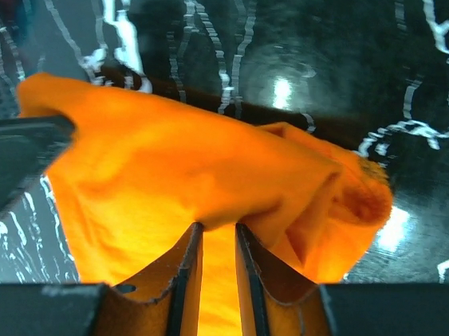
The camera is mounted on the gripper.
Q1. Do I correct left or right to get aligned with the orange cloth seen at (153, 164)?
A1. left

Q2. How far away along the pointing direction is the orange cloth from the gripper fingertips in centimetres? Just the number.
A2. 3.0

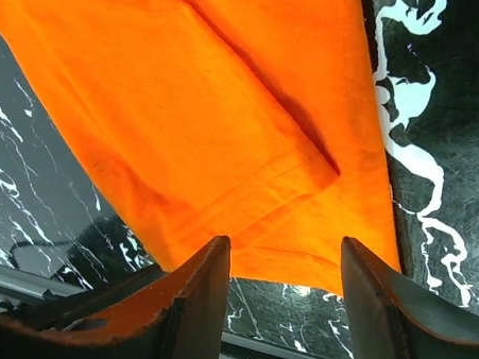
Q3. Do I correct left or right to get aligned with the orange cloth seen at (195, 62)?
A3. left

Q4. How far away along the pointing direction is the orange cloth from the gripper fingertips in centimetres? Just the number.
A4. 6.3

